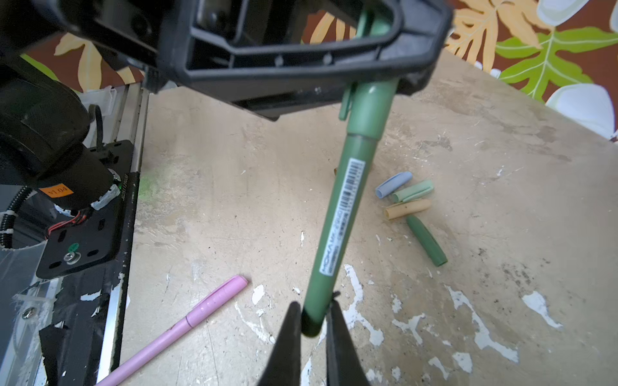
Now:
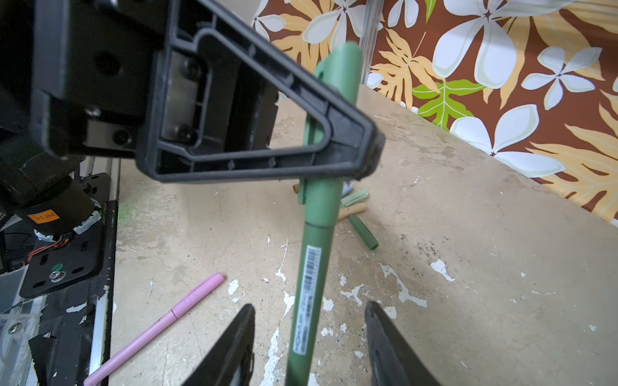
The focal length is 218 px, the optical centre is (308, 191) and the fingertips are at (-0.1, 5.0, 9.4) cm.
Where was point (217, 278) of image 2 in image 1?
[240, 281]
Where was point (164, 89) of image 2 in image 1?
out of view
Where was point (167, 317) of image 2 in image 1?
[181, 325]
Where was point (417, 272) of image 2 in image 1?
[502, 306]
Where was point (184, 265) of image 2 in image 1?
[204, 259]
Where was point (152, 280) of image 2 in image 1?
[168, 273]
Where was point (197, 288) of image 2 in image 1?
[217, 291]
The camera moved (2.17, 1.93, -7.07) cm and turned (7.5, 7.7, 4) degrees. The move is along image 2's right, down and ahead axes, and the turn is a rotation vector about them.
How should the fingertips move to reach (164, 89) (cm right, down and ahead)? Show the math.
In image 1: out of view, so can't triangulate
Depth by eye ≈ 7.6 cm
Right of the camera ≈ -5.0 cm
Down from the camera ≈ -3.3 cm
Offset = (right, down, depth) - fingertips = (-5.0, -3.3, 7.6) - (-0.1, 5.0, 9.4) = (-4.9, -8.3, -1.8) cm
Would closing now pinch that exact spot? no
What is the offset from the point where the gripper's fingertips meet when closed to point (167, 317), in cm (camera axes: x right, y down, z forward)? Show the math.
In image 1: (181, 325)
Lens distortion: small
With the camera's turn undone = (181, 325) rotated by (-7.5, -7.7, -4) degrees = (134, 397)
Parallax in y = 397 - 317 = 80 px
Pixels from centre = 397 - 191 = 206 px
Depth = (focal length × move down - pixels from centre × move ahead) / parallax = (218 × 1.93 - 206 × (-7.07)) / 80 = (420.74 - (-1456.42)) / 80 = 1877.16 / 80 = 23.5 cm
Right of the camera ≈ -15.2 cm
Down from the camera ≈ 12.7 cm
Offset = (right, down, depth) - fingertips = (-15.2, 12.7, 23.5) - (-0.1, 5.0, 9.4) = (-15.1, 7.7, 14.1) cm
Would closing now pinch that exact spot? no
